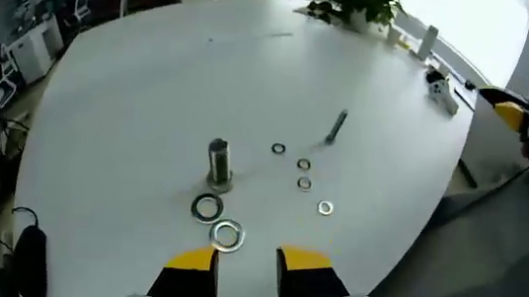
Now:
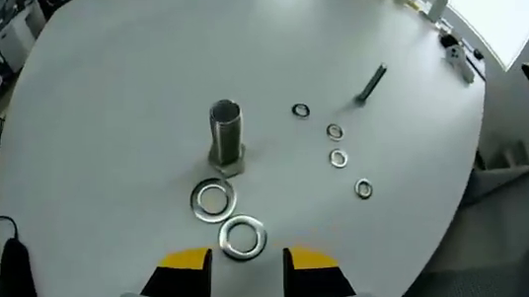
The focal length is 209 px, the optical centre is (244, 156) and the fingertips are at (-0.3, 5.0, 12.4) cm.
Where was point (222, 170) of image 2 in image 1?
[216, 187]
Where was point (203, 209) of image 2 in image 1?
[200, 214]
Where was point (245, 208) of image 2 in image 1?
[231, 215]
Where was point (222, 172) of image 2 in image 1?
[215, 189]
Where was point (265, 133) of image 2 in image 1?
[250, 163]
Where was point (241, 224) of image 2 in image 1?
[227, 226]
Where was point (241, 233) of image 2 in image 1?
[226, 232]
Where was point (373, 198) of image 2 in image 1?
[333, 216]
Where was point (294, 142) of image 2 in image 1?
[271, 171]
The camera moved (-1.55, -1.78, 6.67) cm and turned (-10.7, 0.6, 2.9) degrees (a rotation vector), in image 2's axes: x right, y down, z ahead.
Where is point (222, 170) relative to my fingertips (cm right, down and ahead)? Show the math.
Same point in image 1: (216, 187)
Lens distortion: small
Corrected for the turn = (216, 187) rotated by (10.7, -0.6, -2.9) degrees = (215, 149)
Shift in y = 149 - 170 = -21 px
Pixels from centre = 149 - 156 = -7 px
Depth = (focal length * move down - pixels from centre * move ahead) / shift = (209 * (-1.78) - (-7) * 6.67) / (-21) = (-372.02 - (-46.69)) / (-21) = -325.33 / (-21) = 15.5 cm
Right of the camera = (x - centre x) * depth / focal length = (222 - 244) * 15.5 / 209 = -1.6 cm
Down from the camera = (y - centre y) * depth / focal length = (170 - 156) * 15.5 / 209 = 1.0 cm
Offset = (right, down, depth) - fingertips = (-1.6, 1.0, 15.5) - (-0.3, 5.0, 12.4) = (-1.3, -4.0, 3.1) cm
Would closing now pinch that exact spot? no
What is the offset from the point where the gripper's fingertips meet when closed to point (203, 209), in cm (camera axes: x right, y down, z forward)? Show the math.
Same point in image 1: (200, 214)
Lens distortion: small
Corrected for the turn = (200, 214) rotated by (10.7, -0.6, -2.9) degrees = (201, 176)
Shift in y = 176 - 209 = -33 px
Pixels from centre = 176 - 156 = 20 px
Depth = (focal length * move down - pixels from centre * move ahead) / shift = (209 * (-1.78) - 20 * 6.67) / (-33) = (-372.02 - 133.4) / (-33) = -505.42 / (-33) = 15.3 cm
Right of the camera: about -3.1 cm
Down from the camera: about 4.0 cm
Offset = (right, down, depth) - fingertips = (-3.1, 4.0, 15.3) - (-0.3, 5.0, 12.4) = (-2.8, -1.0, 2.9) cm
Would closing now pinch that exact spot? no
